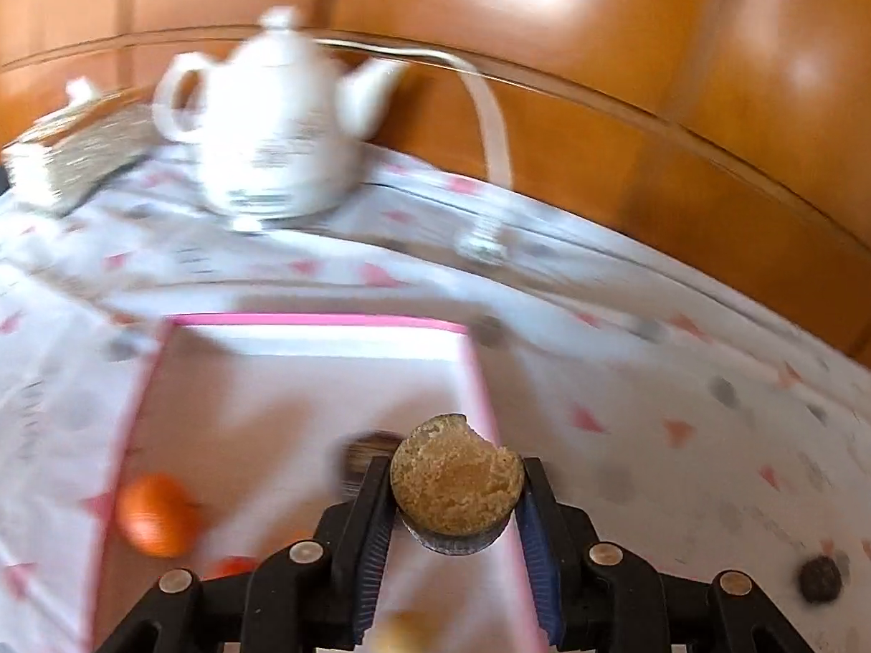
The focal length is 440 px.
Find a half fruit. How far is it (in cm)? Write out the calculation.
Location: (457, 485)
Opposite edges: (398, 448), (506, 524)
Apparent span = √((506 - 398)² + (524 - 448)²) = 132 px
True span ≈ 3.3 cm
Depth = focal length × true span / apparent span = 440 × 3.3 / 132 = 11.0 cm
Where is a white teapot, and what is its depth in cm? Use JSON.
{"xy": [278, 120], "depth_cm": 29.4}
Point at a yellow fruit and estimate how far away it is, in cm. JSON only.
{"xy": [401, 641], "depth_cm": 14.7}
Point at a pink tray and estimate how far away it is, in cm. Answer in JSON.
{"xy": [328, 322], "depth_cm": 25.7}
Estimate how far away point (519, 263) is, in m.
0.393
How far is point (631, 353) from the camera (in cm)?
33.1
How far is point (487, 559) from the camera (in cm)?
19.9
